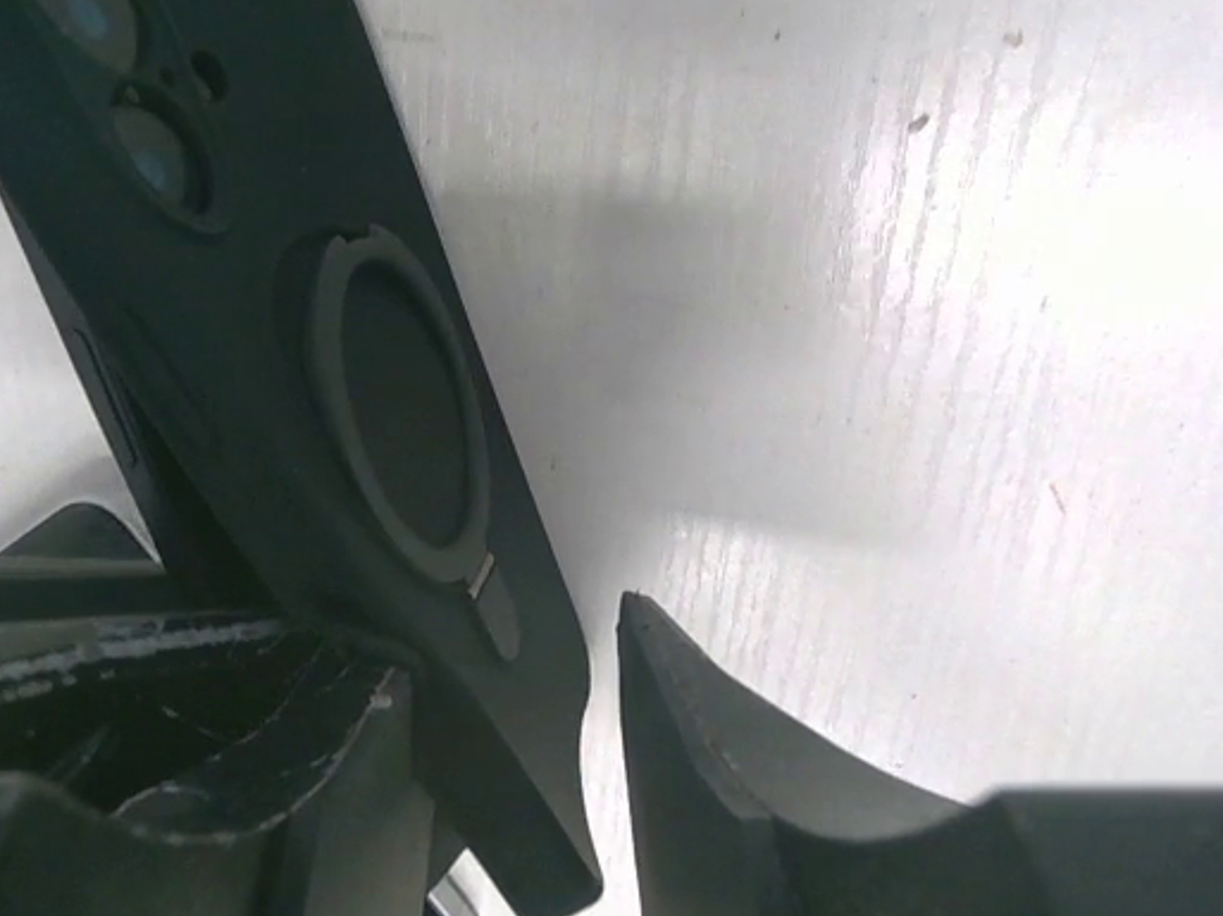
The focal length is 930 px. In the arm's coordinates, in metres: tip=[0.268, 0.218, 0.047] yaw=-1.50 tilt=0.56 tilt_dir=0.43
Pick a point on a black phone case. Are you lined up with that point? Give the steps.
Black phone case: pixel (358, 399)
Spot straight below the gripper: (541, 595)
Offset right in the image: about -0.021 m
Offset up in the image: about 0.038 m
Image right, in the arm's axes = (cos(yaw), sin(yaw)) = (cos(-1.50), sin(-1.50)) = (0.071, -0.997)
Image up, in the arm's axes = (-sin(yaw), cos(yaw)) = (0.997, 0.071)
Move = offset right * image right + offset up * image up = -0.021 * (0.071, -0.997) + 0.038 * (0.997, 0.071) = (0.036, 0.024) m
Target = tip + move = (0.268, 0.218) + (0.036, 0.024) = (0.304, 0.242) m
Distance to move = sqrt(0.036^2 + 0.024^2) = 0.043 m
Lined up (within 0.02 m)? 0.043 >= 0.02, so no
